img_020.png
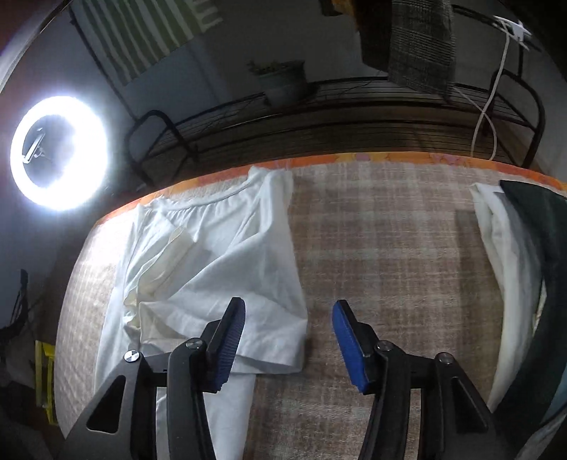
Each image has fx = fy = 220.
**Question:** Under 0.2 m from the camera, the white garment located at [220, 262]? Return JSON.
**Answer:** {"answer": true}

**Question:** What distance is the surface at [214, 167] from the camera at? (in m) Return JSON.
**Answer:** {"answer_m": 0.859}

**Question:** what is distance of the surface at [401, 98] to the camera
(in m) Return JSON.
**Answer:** {"answer_m": 0.432}

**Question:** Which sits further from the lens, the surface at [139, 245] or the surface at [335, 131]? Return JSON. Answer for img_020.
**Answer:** {"answer": "surface at [335, 131]"}

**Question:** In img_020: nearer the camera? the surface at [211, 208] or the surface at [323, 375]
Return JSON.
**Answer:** {"answer": "surface at [323, 375]"}

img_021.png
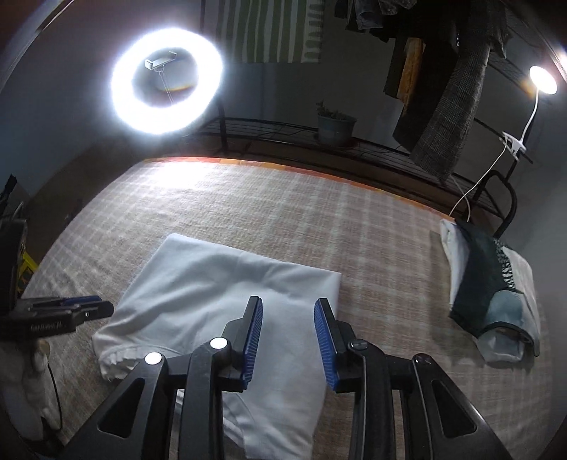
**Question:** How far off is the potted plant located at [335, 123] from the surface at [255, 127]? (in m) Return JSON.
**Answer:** {"answer_m": 0.405}

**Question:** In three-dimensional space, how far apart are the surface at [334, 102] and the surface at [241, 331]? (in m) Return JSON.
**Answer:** {"answer_m": 1.369}

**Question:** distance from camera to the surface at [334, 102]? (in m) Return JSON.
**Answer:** {"answer_m": 1.068}

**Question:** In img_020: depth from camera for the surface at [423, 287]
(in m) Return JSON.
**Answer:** {"answer_m": 0.138}

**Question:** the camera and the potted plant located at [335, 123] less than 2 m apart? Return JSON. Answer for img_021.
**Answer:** {"answer": true}

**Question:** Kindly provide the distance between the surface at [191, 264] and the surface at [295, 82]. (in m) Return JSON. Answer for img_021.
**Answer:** {"answer_m": 1.279}

